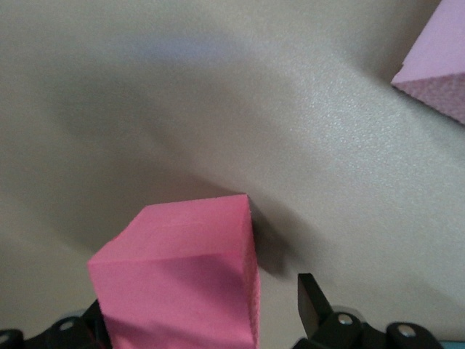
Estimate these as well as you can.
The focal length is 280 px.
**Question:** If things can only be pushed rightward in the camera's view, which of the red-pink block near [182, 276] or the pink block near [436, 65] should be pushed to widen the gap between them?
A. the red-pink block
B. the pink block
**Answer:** B.

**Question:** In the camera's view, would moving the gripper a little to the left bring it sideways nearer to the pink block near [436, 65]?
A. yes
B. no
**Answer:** B.

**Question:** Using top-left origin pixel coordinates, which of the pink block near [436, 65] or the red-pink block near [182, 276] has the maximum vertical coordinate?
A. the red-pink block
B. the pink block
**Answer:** A.

